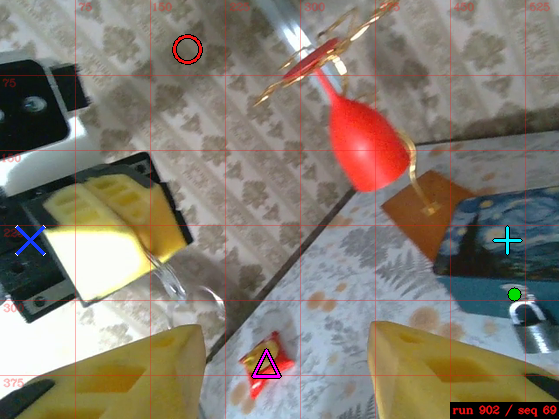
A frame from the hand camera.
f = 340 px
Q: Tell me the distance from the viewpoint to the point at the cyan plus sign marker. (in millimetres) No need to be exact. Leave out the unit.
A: 358
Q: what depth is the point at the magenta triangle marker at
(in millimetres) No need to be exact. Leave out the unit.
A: 540
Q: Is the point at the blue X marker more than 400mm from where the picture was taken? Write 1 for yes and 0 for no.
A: 0
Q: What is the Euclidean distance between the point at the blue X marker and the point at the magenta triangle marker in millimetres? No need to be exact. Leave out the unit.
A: 444
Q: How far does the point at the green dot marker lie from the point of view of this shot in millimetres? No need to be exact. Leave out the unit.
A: 334
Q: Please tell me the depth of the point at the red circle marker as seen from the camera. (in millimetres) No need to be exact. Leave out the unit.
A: 713
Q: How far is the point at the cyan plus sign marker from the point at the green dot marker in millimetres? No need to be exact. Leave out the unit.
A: 57
